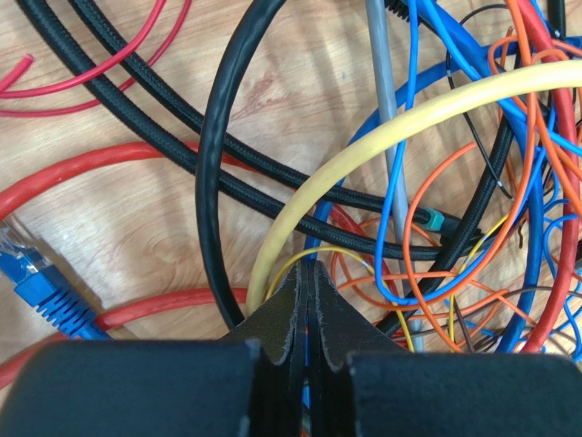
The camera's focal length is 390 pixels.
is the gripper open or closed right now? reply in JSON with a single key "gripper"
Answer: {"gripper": "closed"}
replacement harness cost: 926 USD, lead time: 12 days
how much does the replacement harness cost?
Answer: The replacement harness costs 926 USD.
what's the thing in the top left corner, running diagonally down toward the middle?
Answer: It's a pair of black cables with a braided-looking surface.
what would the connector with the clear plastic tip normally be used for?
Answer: It's normally used to plug a network cable into a device such as a computer or router.
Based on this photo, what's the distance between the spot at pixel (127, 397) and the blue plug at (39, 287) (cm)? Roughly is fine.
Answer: 11 cm
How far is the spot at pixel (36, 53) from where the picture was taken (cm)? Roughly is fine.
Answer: 12 cm
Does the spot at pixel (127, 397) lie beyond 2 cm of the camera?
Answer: yes
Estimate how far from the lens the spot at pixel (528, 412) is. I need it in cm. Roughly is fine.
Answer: 3 cm
